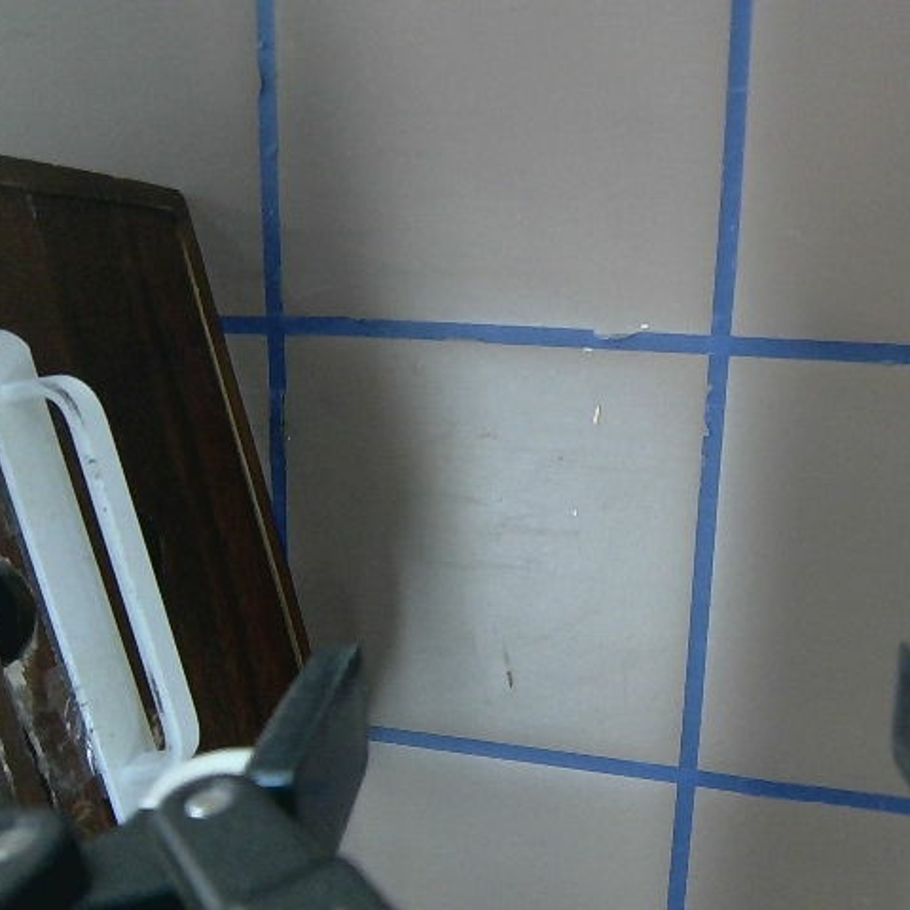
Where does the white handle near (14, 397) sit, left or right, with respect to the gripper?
left
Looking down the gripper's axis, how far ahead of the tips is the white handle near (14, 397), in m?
about 0.173 meters
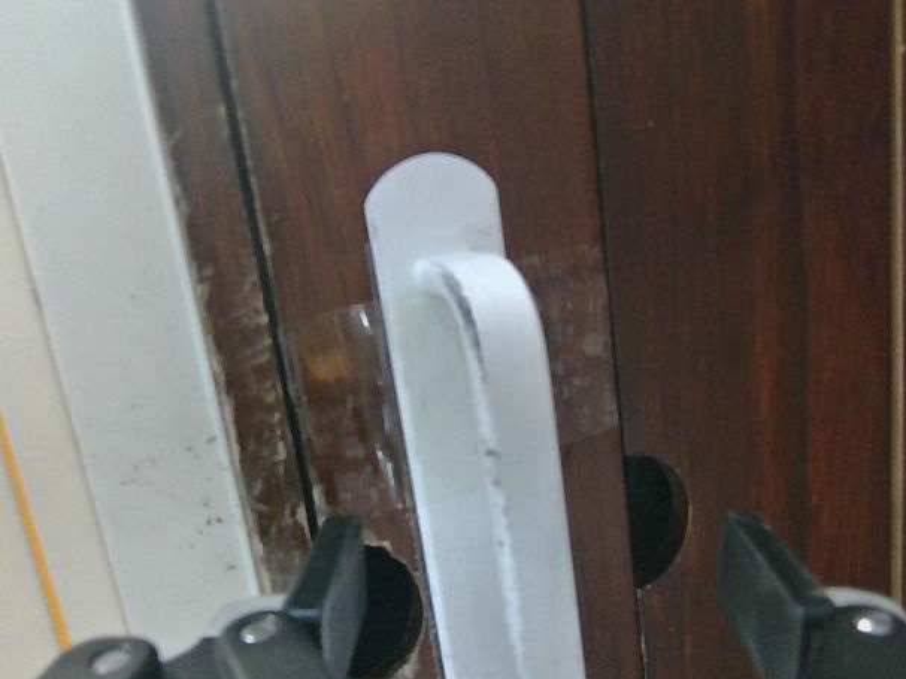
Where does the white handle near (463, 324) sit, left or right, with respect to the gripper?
left
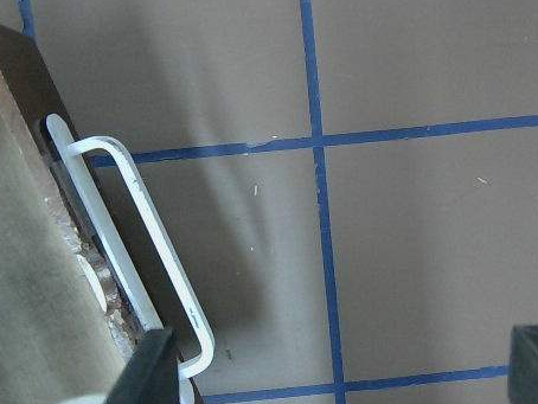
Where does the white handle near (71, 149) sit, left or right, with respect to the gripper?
left
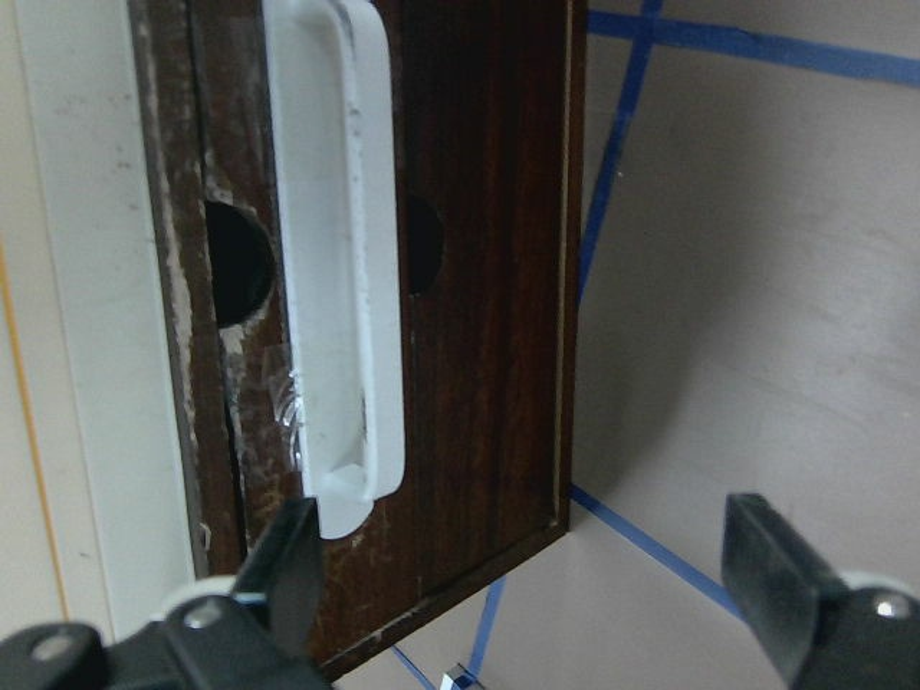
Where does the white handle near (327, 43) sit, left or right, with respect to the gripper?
left
